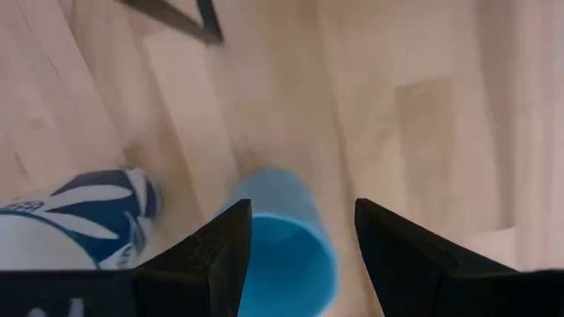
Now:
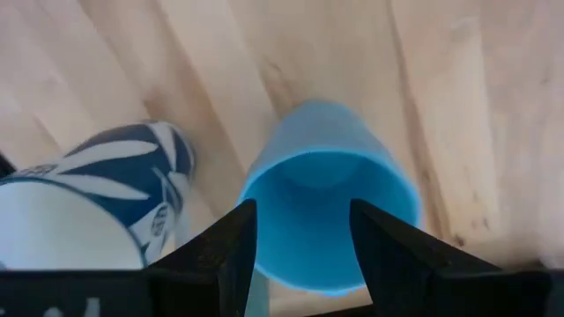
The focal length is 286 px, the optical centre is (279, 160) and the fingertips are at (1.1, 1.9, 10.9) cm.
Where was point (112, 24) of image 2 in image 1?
[111, 85]
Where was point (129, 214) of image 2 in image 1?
[100, 251]
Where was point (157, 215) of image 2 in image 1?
[122, 254]
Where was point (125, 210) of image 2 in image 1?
[97, 247]
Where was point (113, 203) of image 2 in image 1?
[87, 241]
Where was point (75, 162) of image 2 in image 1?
[60, 201]
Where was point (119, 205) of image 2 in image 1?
[92, 243]
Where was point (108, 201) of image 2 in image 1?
[84, 238]
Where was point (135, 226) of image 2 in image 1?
[103, 263]
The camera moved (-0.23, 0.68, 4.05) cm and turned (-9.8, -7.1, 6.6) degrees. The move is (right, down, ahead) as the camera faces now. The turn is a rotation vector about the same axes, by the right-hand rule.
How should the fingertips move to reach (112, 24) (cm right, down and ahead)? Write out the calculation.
In image 1: (111, 85)
Lens distortion: small
Without the rotation = (111, 85) rotated by (9.8, 7.1, -6.6) degrees = (138, 55)
Shift in y = 55 - 24 = 31 px
Pixels from centre = 55 - 160 = -105 px
Depth = (focal length * move down - pixels from centre * move ahead) / shift = (286 * 0.68 - (-105) * 4.05) / 31 = (194.48 - (-425.25)) / 31 = 619.73 / 31 = 20.0 cm
Right of the camera ≈ -11.8 cm
Down from the camera ≈ -9.6 cm
Offset = (right, down, depth) - fingertips = (-11.8, -9.6, 20.0) - (1.1, 1.9, 10.9) = (-12.9, -11.5, 9.1) cm
Between the fingers? no
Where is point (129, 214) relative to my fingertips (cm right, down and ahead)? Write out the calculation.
In image 1: (100, 251)
Lens distortion: small
Without the rotation = (100, 251) rotated by (9.8, 7.1, -6.6) degrees = (160, 211)
Shift in x = 160 - 129 = 31 px
Pixels from centre = 160 - 279 = -119 px
Depth = (focal length * move right - pixels from centre * move ahead) / shift = (286 * (-0.23) - (-119) * 4.05) / 31 = (-65.78 - (-481.95)) / 31 = 416.17 / 31 = 13.4 cm
Right of the camera = (x - centre x) * depth / focal length = (129 - 279) * 13.4 / 286 = -7.0 cm
Down from the camera = (y - centre y) * depth / focal length = (214 - 160) * 13.4 / 286 = 2.5 cm
Offset = (right, down, depth) - fingertips = (-7.0, 2.5, 13.4) - (1.1, 1.9, 10.9) = (-8.1, 0.6, 2.5) cm
Between the fingers? no
